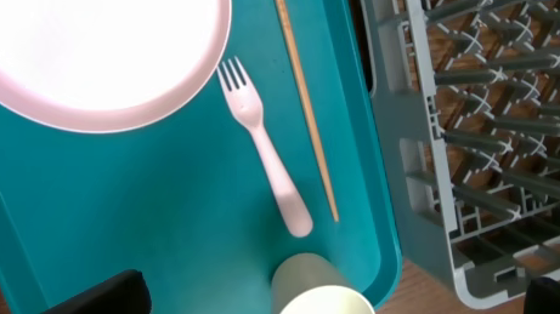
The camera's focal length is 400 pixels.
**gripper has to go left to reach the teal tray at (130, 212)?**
yep

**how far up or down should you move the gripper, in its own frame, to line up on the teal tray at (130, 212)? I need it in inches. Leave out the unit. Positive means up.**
-4.2

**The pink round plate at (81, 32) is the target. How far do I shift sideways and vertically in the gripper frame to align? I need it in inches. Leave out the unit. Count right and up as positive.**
-7.1, 1.1

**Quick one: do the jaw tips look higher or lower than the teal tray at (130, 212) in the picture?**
lower

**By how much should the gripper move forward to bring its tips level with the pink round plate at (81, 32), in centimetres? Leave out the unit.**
21.5

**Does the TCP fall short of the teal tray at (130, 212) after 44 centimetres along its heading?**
nope

